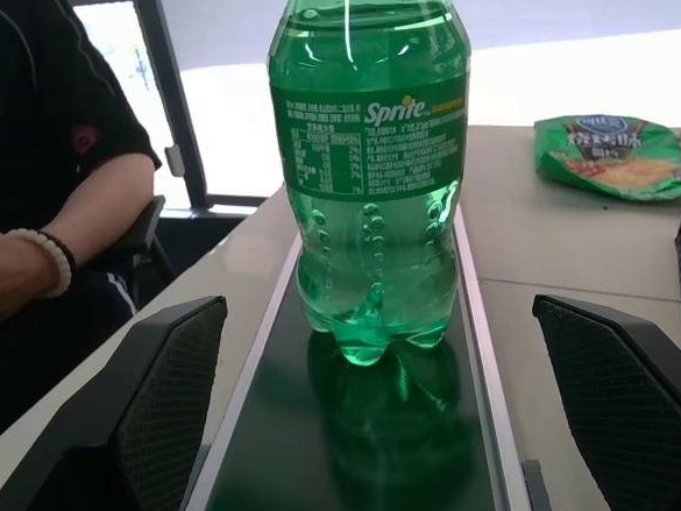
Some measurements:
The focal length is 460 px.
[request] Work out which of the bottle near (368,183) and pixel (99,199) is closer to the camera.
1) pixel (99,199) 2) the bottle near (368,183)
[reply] 2)
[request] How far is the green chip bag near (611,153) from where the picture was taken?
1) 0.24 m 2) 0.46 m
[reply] 2)
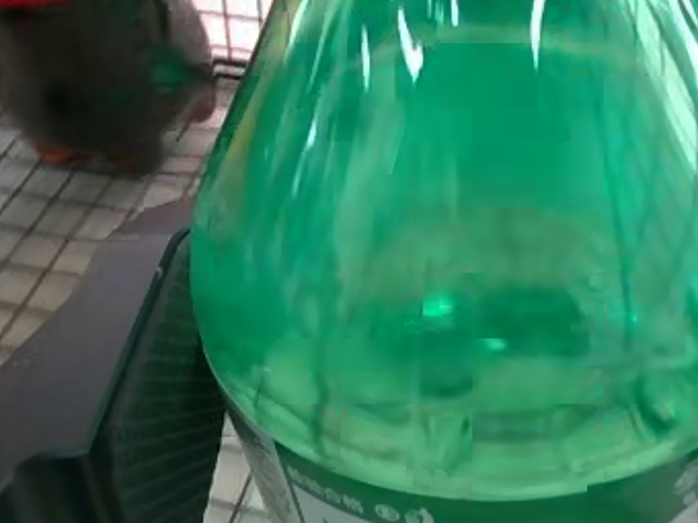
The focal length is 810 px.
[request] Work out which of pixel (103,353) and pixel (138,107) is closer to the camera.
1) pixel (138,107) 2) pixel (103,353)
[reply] 2)
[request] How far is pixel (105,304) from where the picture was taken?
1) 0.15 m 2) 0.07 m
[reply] 2)
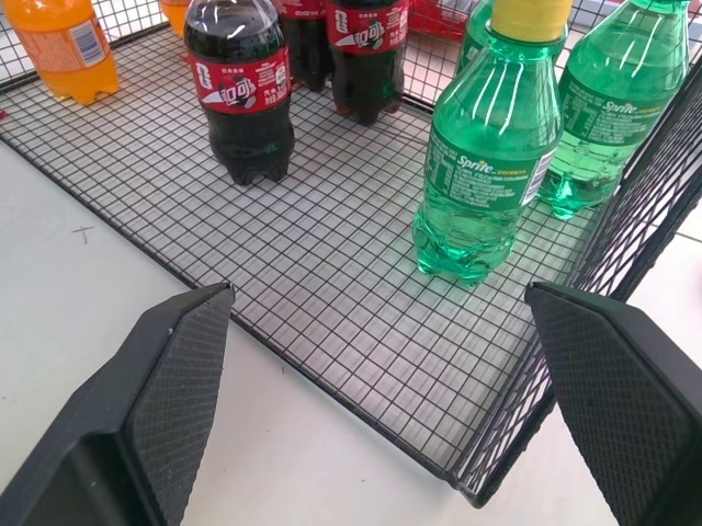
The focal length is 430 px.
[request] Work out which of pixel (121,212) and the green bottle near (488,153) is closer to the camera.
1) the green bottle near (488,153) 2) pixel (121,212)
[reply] 1)
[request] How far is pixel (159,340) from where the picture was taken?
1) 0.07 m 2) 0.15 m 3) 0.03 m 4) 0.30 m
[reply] 1)
